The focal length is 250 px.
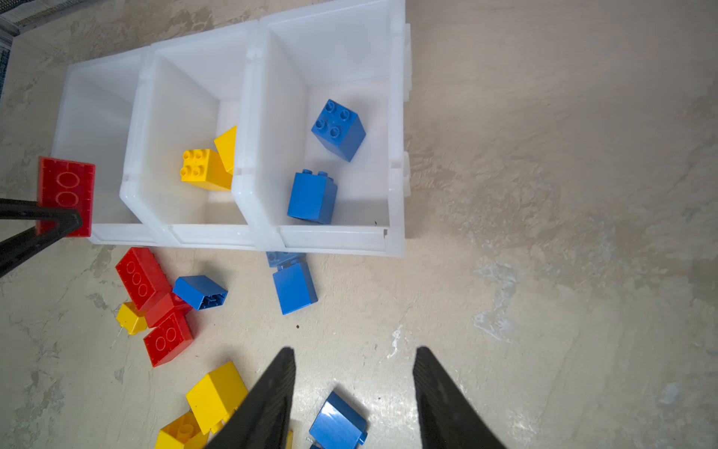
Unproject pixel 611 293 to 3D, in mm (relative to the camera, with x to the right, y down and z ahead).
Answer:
(193, 51, 189)

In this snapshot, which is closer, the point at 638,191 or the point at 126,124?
the point at 638,191

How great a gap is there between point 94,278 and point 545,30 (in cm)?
57.7

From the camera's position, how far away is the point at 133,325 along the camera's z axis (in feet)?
0.939

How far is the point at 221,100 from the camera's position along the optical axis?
0.309 metres

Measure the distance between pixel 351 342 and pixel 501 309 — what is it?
13.2 centimetres

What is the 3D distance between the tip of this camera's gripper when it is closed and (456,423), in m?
0.042

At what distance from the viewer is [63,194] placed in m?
0.221

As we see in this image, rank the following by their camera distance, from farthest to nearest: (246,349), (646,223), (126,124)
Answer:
1. (126,124)
2. (246,349)
3. (646,223)

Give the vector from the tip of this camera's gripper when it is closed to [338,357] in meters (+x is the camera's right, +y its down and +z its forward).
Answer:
(-0.015, 0.069, 0.142)

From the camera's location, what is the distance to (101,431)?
0.972 feet

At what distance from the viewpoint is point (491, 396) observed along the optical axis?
0.658 feet

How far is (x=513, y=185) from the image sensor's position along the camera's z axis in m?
0.216

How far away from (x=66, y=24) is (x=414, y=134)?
630 mm

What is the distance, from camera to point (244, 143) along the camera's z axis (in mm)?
199

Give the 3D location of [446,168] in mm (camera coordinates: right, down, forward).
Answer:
(83, -45, 232)

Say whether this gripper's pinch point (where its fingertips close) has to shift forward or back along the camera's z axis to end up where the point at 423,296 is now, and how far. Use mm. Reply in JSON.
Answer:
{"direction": "forward", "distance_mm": 130}

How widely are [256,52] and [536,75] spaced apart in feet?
0.795

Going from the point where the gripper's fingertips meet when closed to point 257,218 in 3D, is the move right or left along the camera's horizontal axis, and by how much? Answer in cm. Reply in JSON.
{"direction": "left", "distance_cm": 8.0}

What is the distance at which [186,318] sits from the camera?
287 mm

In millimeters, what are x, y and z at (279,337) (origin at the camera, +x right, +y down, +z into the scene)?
(-76, 110, 255)

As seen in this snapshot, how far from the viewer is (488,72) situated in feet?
0.766

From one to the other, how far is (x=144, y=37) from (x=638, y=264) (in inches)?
24.57

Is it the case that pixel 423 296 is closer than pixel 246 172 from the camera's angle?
No

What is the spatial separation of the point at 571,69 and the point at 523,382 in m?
0.246

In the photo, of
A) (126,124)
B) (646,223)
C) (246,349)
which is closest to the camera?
(646,223)

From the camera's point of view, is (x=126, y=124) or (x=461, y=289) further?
(x=126, y=124)
